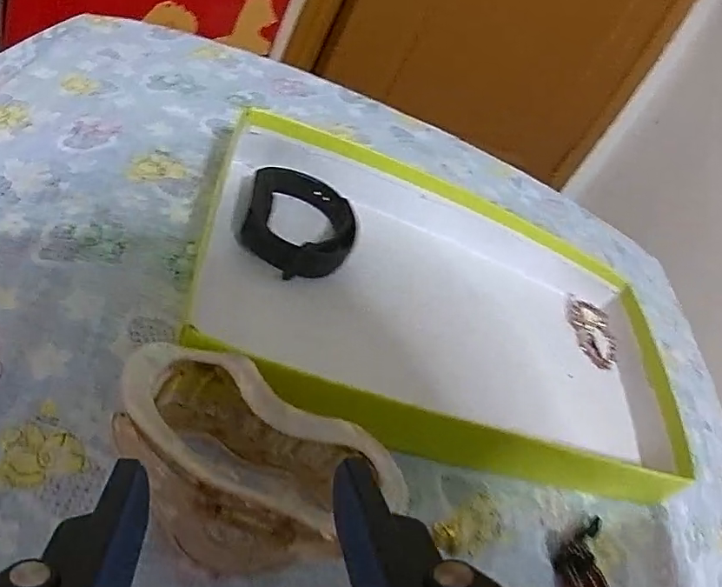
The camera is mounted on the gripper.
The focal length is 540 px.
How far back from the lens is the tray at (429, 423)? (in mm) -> 187 mm
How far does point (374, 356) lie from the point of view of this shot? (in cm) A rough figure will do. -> 23 cm
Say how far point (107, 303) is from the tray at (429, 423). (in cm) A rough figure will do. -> 13 cm
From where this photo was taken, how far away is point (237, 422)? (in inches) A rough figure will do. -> 6 in
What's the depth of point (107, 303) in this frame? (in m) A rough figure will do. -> 0.18 m
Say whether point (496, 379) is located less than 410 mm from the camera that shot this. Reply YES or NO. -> YES
